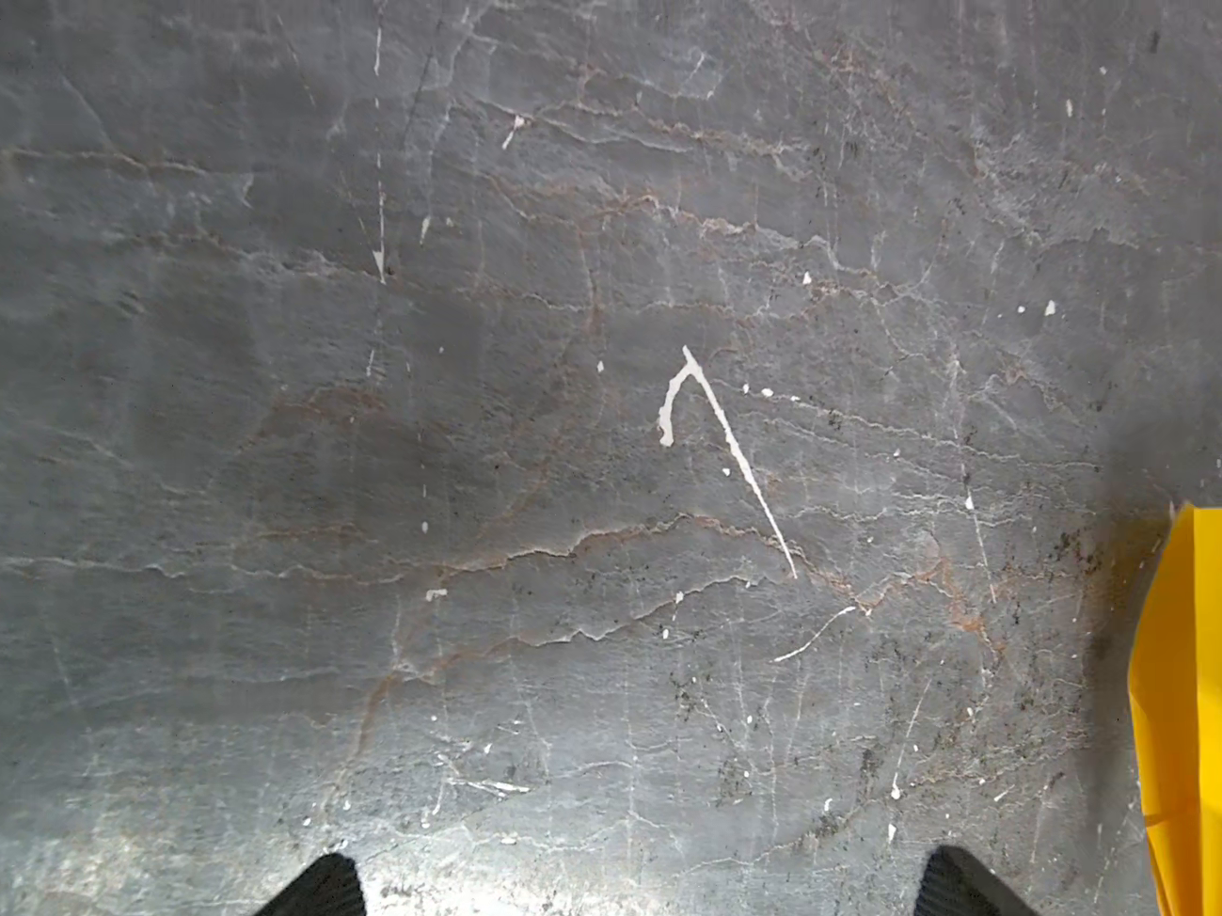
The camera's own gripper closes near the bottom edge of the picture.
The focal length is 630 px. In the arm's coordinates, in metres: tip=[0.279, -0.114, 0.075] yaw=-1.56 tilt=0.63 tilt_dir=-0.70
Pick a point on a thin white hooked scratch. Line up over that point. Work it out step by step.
Thin white hooked scratch: at (733, 444)
Where the gripper would land: (520, 758)
Error right in the image ≈ 0.059 m
Error up in the image ≈ 0.073 m
Image right, in the arm's axes = (cos(yaw), sin(yaw)) = (cos(-1.56), sin(-1.56)) = (0.011, -1.000)
Image up, in the arm's axes = (-sin(yaw), cos(yaw)) = (1.000, 0.011)
Move = error right * image right + error up * image up = 0.059 * (0.011, -1.000) + 0.073 * (1.000, 0.011) = (0.074, -0.058) m
Goal = tip + move = (0.279, -0.114) + (0.074, -0.058) = (0.353, -0.172) m
Length of the move = sqrt(0.074^2 + (-0.058)^2) = 0.094 m
Already lined up (within 0.02 m)? 0.094 >= 0.02, so no
